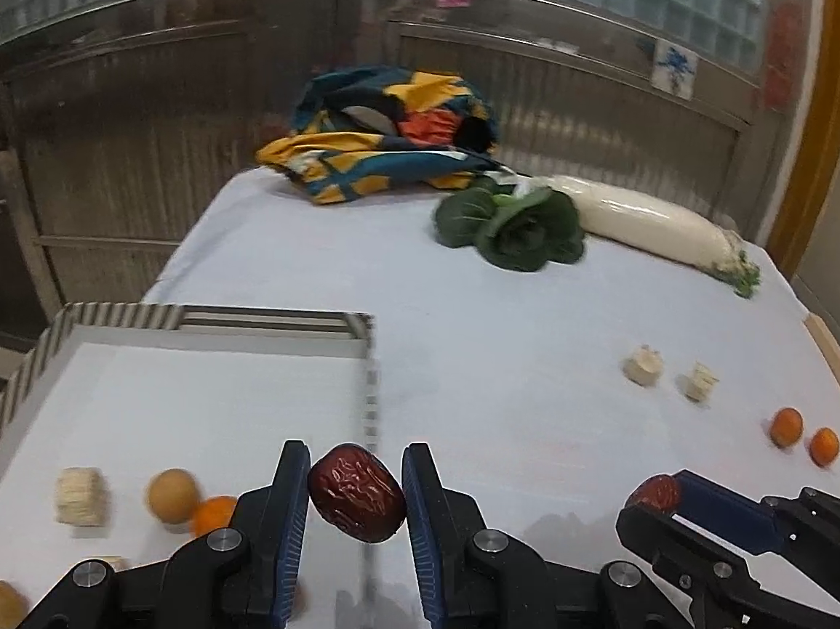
<question>If the camera faces along -z, as in OpenGL, which would have the larger z coordinate, the dark red date at x=357, y=494 or the green leafy vegetable at x=466, y=210?
Options: the green leafy vegetable | the dark red date</question>
<answer>the dark red date</answer>
<question>Which would be easier to squeeze onto a nearly full shelf, the dark red date at x=357, y=494 or the colourful cloth at x=353, y=108?
Options: the dark red date | the colourful cloth</question>
<answer>the dark red date</answer>
<question>In OpenGL-style texture coordinates with v = 0 at the bottom of the image, which has the greater v, the green leafy vegetable at x=466, y=210 or the dark red date at x=357, y=494?
Options: the dark red date | the green leafy vegetable</question>
<answer>the green leafy vegetable</answer>
